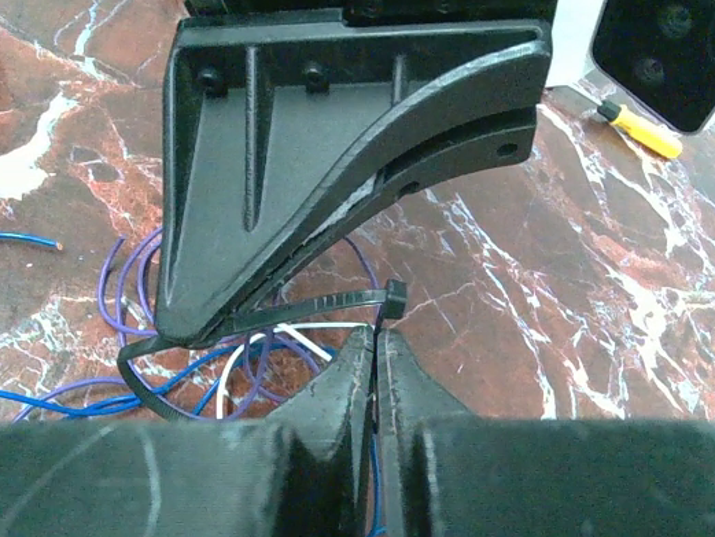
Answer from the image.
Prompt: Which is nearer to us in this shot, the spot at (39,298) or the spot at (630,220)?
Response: The spot at (39,298)

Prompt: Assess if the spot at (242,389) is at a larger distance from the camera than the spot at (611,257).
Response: No

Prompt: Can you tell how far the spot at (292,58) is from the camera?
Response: Around 144 millimetres

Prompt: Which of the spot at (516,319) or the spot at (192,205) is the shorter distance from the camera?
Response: The spot at (192,205)

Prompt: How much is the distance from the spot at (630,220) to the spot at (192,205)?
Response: Around 342 millimetres

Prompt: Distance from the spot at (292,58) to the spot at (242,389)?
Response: Around 120 millimetres

